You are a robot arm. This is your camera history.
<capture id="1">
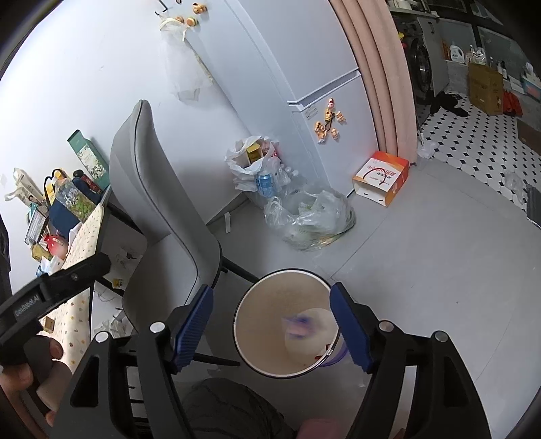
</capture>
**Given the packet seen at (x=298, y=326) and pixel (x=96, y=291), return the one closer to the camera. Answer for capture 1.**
the packet seen at (x=298, y=326)

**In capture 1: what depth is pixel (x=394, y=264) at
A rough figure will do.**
727 mm

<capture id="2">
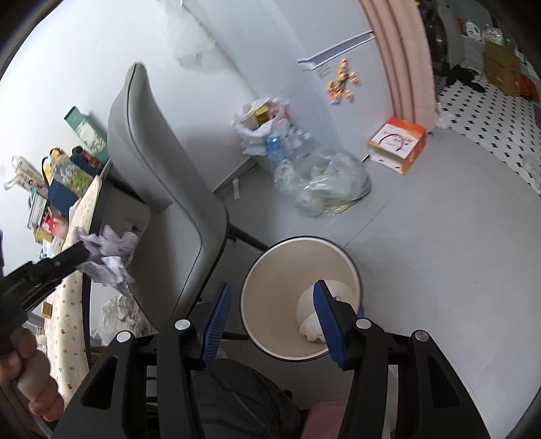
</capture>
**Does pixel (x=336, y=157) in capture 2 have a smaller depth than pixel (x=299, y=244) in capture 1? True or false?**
true

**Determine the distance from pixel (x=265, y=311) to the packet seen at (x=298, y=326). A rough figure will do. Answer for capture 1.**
136 mm

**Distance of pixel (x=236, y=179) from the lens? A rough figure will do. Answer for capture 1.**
1040 mm

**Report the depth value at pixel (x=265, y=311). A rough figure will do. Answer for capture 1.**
518 mm

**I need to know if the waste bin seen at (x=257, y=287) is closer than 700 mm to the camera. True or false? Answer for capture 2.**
true

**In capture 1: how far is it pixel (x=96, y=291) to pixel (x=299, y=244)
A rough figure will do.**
1379 mm

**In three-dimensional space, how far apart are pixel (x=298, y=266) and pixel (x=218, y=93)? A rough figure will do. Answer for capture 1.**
995 mm

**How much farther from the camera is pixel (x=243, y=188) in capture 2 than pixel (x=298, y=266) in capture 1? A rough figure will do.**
304 mm

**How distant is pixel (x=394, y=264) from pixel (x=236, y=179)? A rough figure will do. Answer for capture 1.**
845 mm

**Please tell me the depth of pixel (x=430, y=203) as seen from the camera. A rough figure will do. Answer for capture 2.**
662 mm

